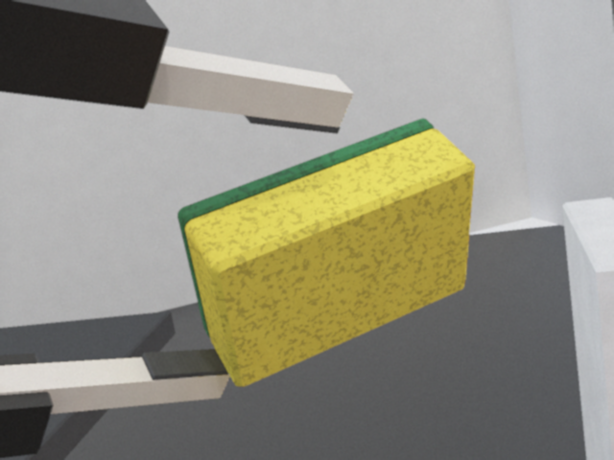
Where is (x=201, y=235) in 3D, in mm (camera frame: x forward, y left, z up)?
(252, 31, -2)

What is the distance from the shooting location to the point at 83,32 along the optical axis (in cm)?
18.4

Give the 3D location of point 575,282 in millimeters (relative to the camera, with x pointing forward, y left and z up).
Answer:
(1019, -323, -63)

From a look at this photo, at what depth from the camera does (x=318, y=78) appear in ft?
0.781

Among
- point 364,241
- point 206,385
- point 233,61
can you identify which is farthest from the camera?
point 206,385

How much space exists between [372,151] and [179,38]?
3.566 metres

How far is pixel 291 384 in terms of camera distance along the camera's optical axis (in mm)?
2811

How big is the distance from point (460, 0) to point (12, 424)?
410.9 centimetres

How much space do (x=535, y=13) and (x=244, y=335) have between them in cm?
403.7

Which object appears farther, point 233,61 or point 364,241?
point 364,241

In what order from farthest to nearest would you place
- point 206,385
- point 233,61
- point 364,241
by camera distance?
point 206,385, point 364,241, point 233,61

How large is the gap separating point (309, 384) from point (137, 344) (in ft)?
6.559

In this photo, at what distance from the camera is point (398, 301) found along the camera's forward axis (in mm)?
292

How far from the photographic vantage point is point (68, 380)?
26.0 centimetres

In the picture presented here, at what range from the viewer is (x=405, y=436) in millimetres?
2336

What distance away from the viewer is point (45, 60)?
0.184 metres

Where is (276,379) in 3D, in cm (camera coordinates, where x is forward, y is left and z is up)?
(287.8, 10.3, -50.7)

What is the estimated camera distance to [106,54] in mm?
190

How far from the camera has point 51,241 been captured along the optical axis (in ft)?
12.017

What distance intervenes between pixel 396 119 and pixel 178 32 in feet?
3.672

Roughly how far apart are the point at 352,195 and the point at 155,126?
3561 mm

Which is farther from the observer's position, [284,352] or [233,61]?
[284,352]
